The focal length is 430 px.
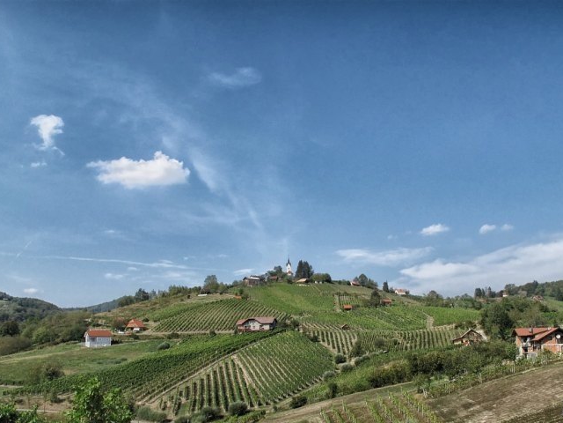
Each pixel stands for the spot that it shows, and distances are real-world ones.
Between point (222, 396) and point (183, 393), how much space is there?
4730 mm

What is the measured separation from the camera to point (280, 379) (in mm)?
54267

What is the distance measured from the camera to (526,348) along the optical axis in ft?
201

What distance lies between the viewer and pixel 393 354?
2441 inches

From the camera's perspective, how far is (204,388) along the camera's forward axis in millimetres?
50549

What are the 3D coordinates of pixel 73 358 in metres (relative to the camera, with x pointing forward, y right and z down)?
(75.88, -36.55, 25.87)

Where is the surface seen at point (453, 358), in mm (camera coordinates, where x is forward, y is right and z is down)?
(39804, 16190, 13828)

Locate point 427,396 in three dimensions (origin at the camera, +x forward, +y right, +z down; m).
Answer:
(33.84, 11.64, 14.76)

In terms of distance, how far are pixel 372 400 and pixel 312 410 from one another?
5.18 meters

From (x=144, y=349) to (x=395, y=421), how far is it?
61.9 m

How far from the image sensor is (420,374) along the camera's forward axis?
37447 mm

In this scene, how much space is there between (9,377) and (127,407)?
2331 inches

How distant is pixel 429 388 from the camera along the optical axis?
1441 inches

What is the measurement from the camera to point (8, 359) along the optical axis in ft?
264

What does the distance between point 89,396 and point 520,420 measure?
2259cm

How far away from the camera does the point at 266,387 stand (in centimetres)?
5086

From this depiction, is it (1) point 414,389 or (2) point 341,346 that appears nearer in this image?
(1) point 414,389

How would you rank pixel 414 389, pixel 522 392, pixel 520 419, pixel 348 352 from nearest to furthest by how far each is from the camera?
pixel 520 419, pixel 522 392, pixel 414 389, pixel 348 352

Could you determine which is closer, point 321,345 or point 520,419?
point 520,419

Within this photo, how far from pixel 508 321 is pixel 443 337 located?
12763 millimetres

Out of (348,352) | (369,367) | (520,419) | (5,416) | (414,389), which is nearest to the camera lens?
(5,416)

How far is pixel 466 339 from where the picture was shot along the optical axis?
69.2 m

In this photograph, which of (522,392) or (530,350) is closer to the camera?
(522,392)
